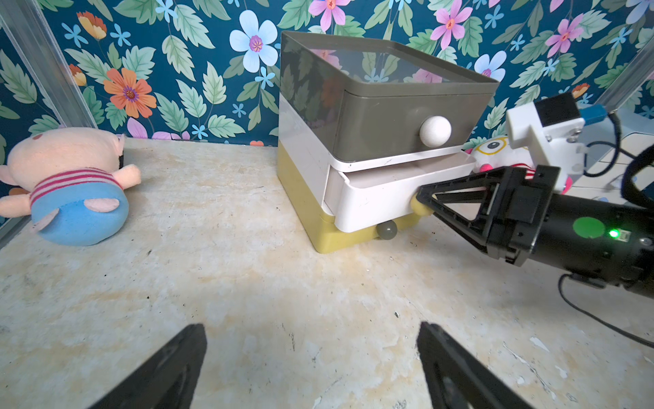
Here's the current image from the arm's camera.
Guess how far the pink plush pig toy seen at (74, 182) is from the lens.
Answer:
10.3 in
